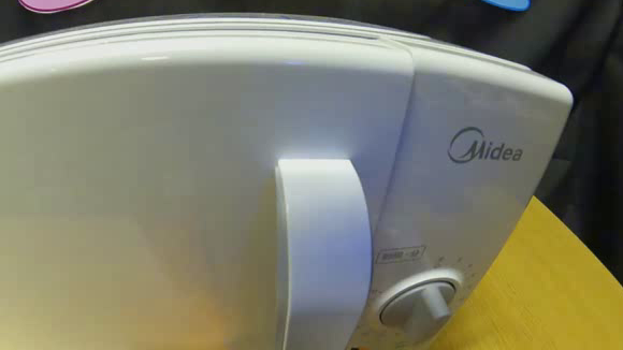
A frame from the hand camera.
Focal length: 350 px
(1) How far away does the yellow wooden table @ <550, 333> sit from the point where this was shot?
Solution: Approximately 9.9 inches.
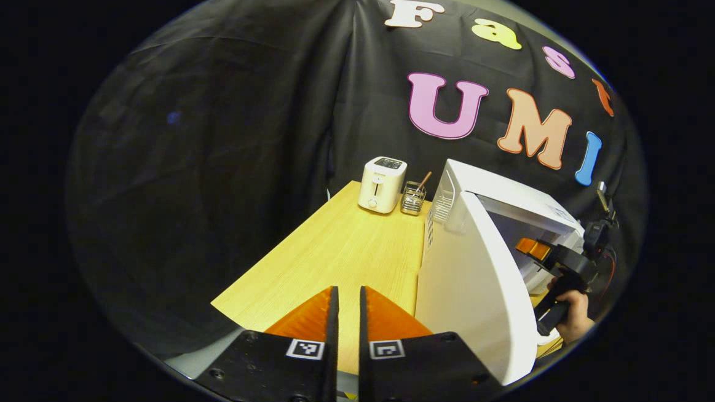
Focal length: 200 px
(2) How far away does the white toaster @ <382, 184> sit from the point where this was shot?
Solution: Approximately 23.7 inches.
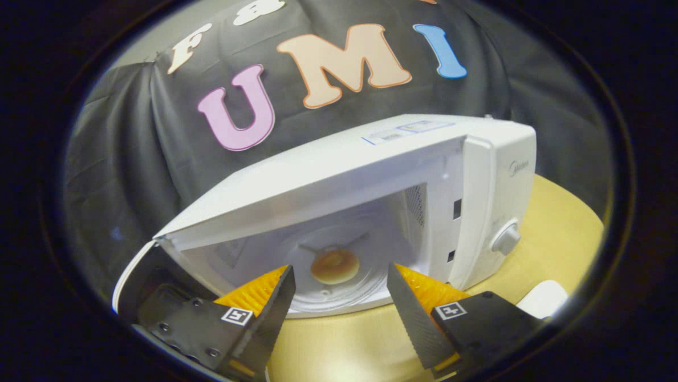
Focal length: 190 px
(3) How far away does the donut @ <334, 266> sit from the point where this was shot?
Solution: Approximately 10.9 inches.
